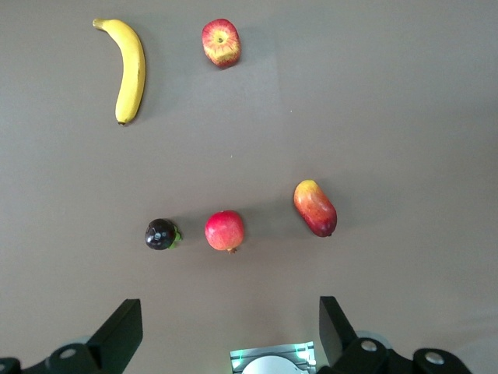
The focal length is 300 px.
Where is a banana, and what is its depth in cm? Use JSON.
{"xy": [127, 39], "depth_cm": 54.1}
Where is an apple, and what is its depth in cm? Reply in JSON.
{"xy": [220, 35], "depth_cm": 51.4}
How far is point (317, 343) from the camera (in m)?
0.697
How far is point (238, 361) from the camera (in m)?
0.708
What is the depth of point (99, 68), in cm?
57.5
